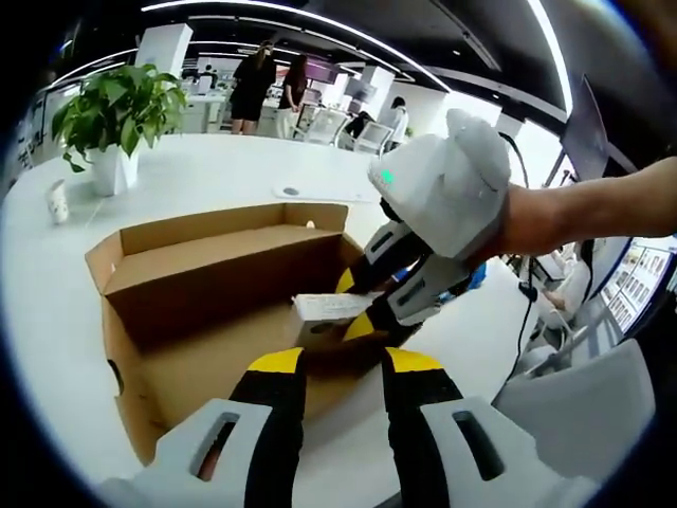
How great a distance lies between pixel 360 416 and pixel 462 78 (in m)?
5.751

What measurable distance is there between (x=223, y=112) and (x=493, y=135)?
322.7 centimetres

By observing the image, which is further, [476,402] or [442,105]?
[442,105]

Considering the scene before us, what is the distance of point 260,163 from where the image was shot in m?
0.627

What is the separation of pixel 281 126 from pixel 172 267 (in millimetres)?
2890

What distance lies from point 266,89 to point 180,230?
2.679 m

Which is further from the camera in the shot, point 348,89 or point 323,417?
point 348,89

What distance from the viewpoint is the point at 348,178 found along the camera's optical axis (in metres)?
0.755

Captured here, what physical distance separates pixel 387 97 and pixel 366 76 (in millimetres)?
931

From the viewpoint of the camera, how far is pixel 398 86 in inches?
203.10

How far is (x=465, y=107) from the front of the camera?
12.805ft

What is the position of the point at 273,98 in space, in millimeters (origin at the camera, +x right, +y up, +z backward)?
(-972, 2029, -2345)

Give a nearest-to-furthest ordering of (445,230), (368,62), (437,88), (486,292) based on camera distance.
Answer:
(445,230) < (486,292) < (437,88) < (368,62)

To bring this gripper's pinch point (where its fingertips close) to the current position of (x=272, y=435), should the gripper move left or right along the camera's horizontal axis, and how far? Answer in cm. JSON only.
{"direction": "left", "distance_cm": 1.9}

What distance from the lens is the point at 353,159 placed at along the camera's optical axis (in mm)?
1015

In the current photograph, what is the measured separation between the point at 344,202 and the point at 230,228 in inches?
12.99

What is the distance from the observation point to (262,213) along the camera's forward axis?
0.361m

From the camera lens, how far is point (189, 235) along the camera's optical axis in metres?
0.276

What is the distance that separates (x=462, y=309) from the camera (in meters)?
0.394

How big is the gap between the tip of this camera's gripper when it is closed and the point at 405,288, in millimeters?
64

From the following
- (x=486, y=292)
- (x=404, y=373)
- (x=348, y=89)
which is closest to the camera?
(x=404, y=373)

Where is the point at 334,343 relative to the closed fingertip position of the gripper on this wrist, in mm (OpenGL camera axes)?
(-10, -43, -91)

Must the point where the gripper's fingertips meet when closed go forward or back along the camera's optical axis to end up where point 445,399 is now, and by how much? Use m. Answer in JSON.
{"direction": "back", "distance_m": 0.062}

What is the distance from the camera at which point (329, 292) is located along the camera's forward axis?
32.0cm

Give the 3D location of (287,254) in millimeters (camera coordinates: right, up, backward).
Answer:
(-68, -3, -248)

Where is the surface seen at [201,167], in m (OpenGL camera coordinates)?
(-0.405, 0.235, -0.496)

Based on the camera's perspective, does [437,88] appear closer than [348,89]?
No
